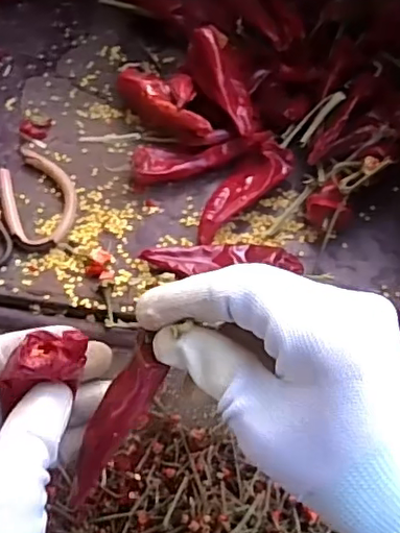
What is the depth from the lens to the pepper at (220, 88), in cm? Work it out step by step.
Edges: (194, 29), (250, 136)
Physical span across the view ≈ 9.4 cm
Span in the image = √((250 - 194)² + (136 - 29)²) = 121 px
Focal length ≈ 600 px
Depth = focal length × physical span / span in the image = 600 × 9.4 / 121 = 46.6 cm
